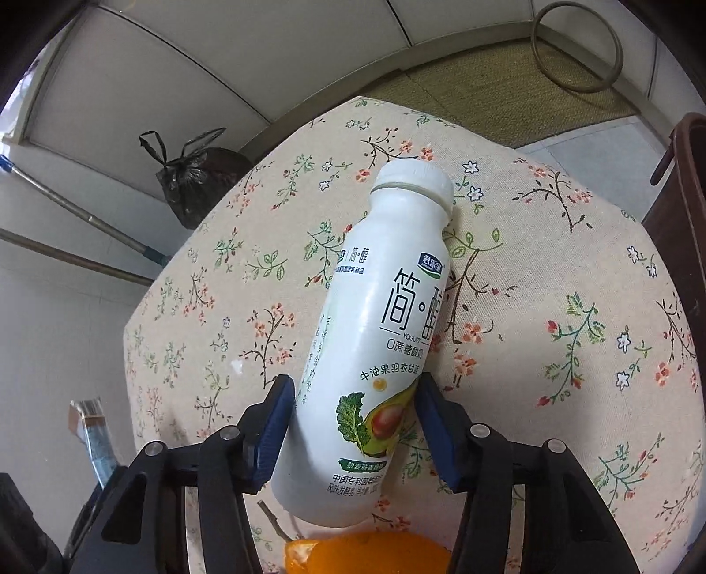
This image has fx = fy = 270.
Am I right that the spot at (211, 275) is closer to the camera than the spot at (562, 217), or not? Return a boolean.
False

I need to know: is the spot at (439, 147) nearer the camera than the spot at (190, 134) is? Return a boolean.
True

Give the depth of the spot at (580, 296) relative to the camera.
95 mm.

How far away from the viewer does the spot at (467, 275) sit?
124 mm.

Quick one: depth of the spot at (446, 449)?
73 mm.

